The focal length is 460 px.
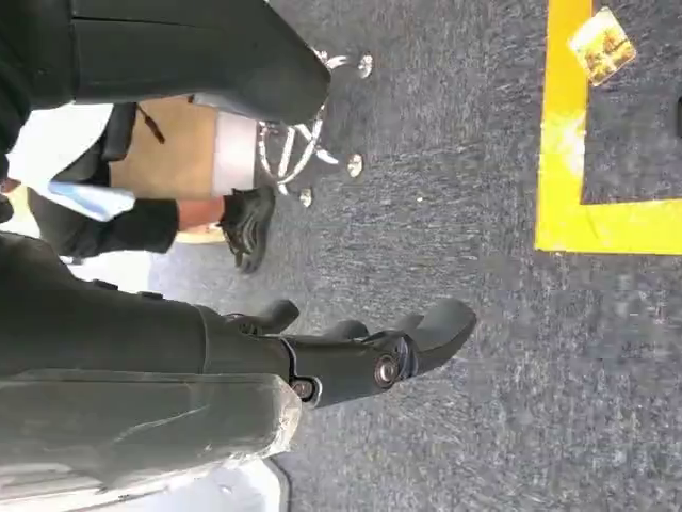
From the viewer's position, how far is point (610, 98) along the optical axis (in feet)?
1.910

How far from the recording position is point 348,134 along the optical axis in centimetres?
107.5

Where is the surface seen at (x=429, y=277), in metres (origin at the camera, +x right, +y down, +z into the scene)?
(0.160, 0.039, 0.831)

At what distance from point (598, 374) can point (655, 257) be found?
159 mm

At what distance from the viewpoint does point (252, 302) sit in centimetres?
148.9

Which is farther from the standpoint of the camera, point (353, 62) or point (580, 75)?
point (353, 62)

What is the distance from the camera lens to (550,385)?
0.625 metres

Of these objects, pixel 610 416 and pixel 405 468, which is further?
pixel 405 468

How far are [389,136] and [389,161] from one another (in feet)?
0.177

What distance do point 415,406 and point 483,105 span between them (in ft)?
1.766

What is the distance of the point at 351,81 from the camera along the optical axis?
1083 millimetres

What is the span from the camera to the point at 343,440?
1.016 meters

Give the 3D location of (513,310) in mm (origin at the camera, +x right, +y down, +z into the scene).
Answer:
(255, 81, 681)

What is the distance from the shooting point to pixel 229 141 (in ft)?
4.815

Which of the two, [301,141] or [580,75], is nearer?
[580,75]

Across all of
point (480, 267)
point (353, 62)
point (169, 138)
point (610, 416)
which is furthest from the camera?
point (169, 138)

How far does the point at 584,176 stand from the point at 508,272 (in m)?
0.171

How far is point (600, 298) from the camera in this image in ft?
1.895

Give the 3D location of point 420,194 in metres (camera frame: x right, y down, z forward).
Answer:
(0.148, -0.114, 0.863)

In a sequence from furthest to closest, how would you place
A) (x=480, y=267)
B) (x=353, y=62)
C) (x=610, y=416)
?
1. (x=353, y=62)
2. (x=480, y=267)
3. (x=610, y=416)

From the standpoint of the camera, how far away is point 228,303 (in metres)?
1.660

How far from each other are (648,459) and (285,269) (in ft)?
3.120

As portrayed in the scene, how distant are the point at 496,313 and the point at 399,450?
345 mm
